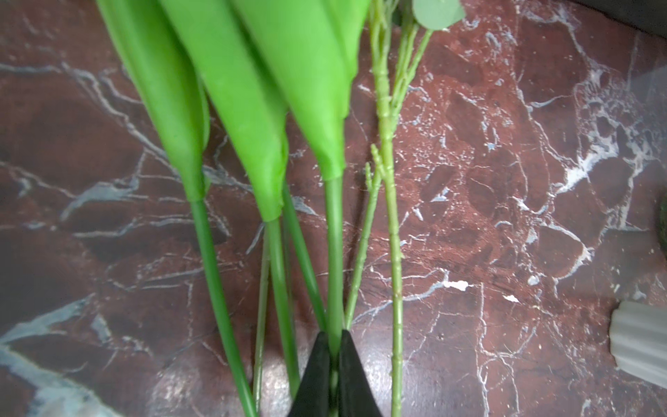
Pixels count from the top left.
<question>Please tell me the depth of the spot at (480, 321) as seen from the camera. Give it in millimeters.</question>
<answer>161 millimeters.</answer>
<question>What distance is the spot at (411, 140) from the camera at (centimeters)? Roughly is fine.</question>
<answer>15 centimeters.</answer>
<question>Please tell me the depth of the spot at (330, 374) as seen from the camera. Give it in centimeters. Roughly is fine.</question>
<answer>8 centimeters.</answer>
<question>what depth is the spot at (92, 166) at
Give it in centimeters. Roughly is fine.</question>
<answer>10 centimeters.</answer>
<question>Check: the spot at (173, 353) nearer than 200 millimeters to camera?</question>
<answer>Yes.</answer>
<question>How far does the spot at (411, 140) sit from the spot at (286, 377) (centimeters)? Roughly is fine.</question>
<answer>15 centimeters.</answer>
